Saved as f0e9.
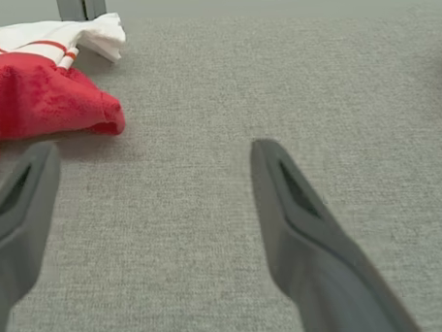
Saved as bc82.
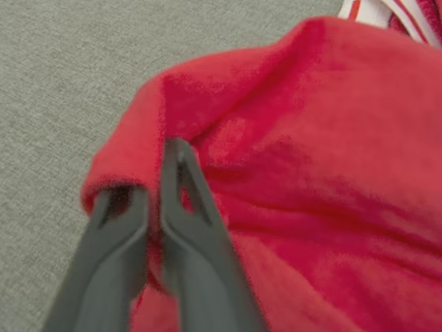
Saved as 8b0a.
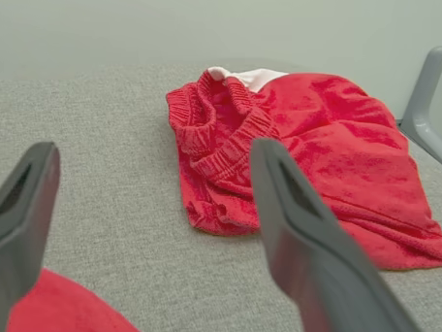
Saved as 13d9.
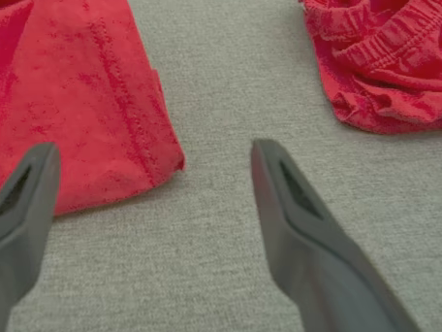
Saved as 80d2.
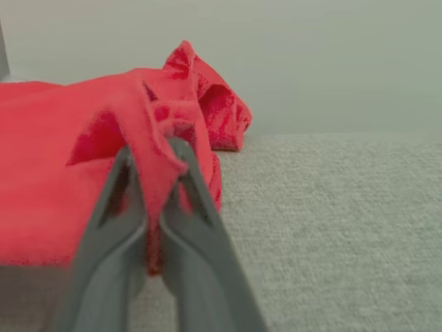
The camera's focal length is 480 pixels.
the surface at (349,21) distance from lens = 463 millimeters
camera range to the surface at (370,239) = 184 millimeters
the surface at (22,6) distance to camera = 404 millimeters
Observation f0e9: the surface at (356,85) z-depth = 315 millimeters
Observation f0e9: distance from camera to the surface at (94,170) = 244 millimeters
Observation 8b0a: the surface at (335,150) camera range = 294 millimeters
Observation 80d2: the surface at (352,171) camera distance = 217 millimeters
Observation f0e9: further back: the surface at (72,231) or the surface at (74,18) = The surface at (74,18)
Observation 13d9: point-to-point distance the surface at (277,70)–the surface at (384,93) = 63 millimeters
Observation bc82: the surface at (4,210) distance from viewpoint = 162 millimeters
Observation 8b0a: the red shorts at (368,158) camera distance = 298 millimeters
